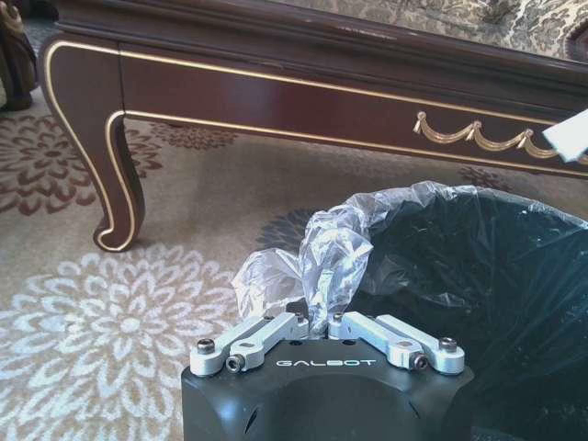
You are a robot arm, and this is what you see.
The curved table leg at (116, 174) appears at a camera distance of 0.640 m.
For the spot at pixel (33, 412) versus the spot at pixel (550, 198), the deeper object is the spot at pixel (550, 198).
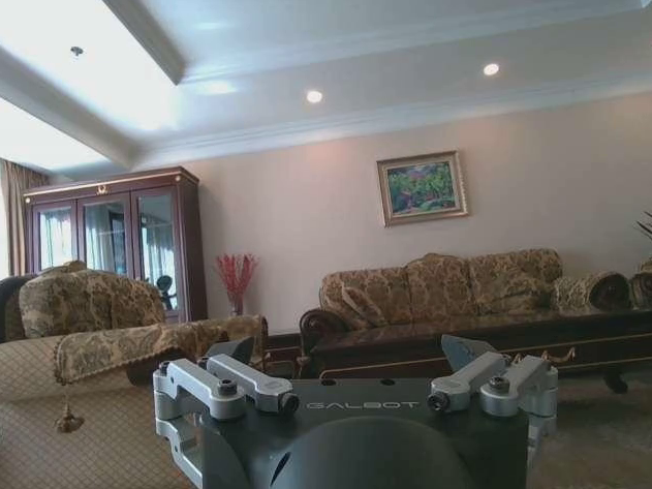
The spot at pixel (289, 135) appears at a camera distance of 3.865 m.
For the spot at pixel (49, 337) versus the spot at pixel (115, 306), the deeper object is the spot at pixel (115, 306).
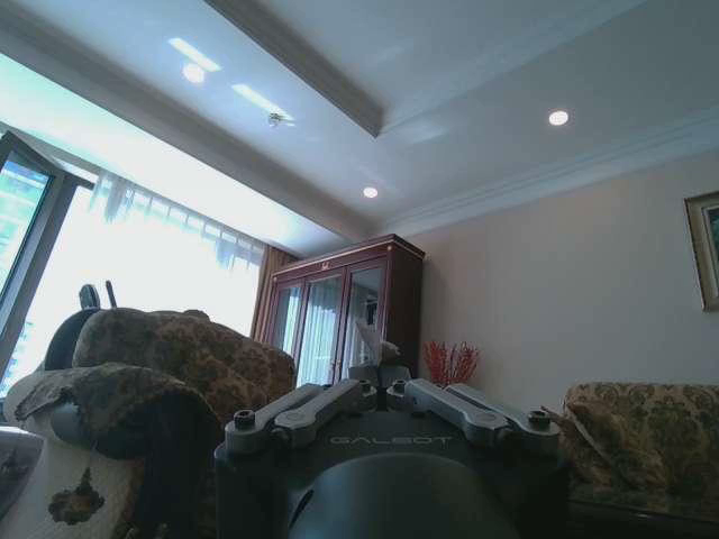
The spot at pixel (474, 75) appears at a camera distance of 2.371 m.
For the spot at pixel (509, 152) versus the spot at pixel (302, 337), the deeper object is the spot at pixel (302, 337).
